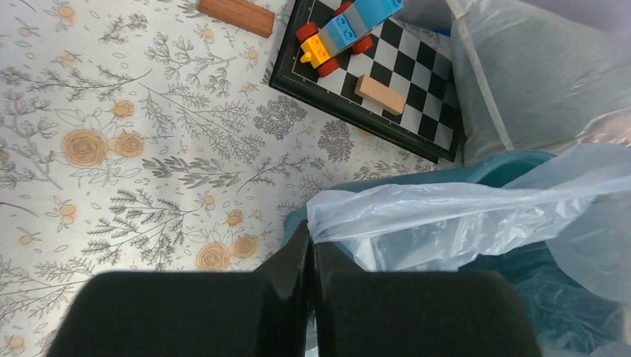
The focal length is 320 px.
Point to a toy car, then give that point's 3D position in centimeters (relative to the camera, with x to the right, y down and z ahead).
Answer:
[343,33], at (2.9, -16.4, 35.2)

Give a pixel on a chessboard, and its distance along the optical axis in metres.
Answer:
(394, 68), 0.466 metres

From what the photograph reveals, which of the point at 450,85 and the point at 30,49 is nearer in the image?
the point at 30,49

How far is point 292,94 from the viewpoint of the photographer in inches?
16.86

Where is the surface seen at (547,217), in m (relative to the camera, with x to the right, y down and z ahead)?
(0.123, 0.019, 0.170)

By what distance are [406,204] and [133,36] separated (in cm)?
36.2

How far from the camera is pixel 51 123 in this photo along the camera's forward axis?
31.8cm

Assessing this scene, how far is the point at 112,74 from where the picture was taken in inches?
13.43

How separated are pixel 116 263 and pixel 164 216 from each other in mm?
68

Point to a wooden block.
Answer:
(379, 94)

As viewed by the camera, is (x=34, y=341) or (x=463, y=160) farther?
(x=463, y=160)

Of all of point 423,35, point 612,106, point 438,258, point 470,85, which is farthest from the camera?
point 423,35

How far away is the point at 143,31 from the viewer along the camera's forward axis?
0.354m

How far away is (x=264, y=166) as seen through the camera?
41.6 centimetres

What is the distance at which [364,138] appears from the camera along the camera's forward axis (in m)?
0.486

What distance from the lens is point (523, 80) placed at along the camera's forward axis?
391mm

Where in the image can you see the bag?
[461, 216]

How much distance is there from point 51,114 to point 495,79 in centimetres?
51.0

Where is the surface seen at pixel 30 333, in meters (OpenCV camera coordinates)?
(-0.279, 0.147, 0.308)

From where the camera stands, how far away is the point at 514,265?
11.90 inches

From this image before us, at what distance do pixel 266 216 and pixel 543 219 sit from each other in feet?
1.019
